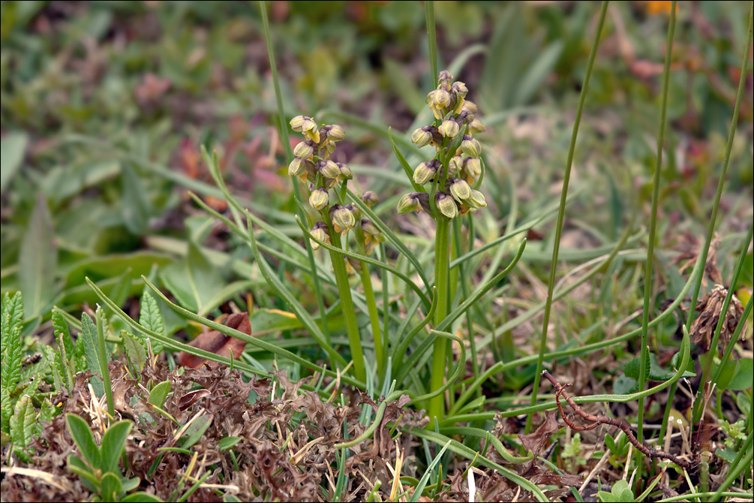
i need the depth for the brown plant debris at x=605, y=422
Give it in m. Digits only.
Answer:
0.20
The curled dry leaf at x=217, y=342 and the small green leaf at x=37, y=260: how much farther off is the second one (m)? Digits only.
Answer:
0.05
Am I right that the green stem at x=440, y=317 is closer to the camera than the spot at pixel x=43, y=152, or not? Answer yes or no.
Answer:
Yes.
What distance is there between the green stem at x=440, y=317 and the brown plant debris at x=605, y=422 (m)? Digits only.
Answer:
0.04
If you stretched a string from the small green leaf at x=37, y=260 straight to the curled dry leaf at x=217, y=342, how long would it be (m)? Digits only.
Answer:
0.08
